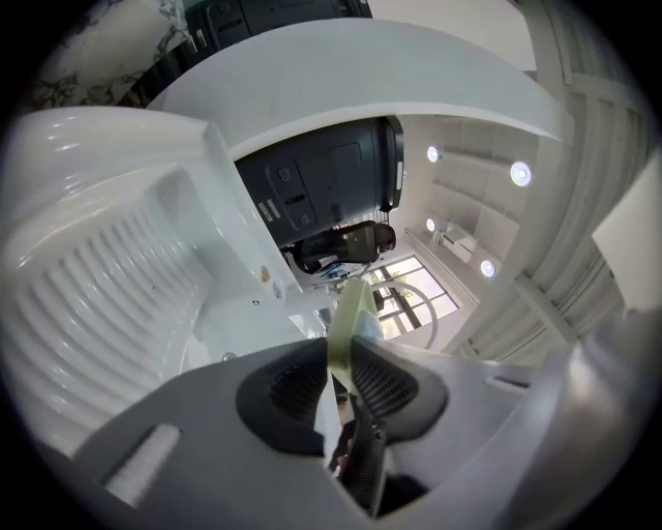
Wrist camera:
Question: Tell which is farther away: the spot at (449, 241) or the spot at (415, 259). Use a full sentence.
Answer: Of the spot at (449, 241) and the spot at (415, 259), the one with the larger depth is the spot at (415, 259).

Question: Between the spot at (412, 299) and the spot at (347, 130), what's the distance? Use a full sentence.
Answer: The estimated distance from the spot at (347, 130) to the spot at (412, 299) is 586 cm.

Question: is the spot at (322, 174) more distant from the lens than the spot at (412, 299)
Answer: no

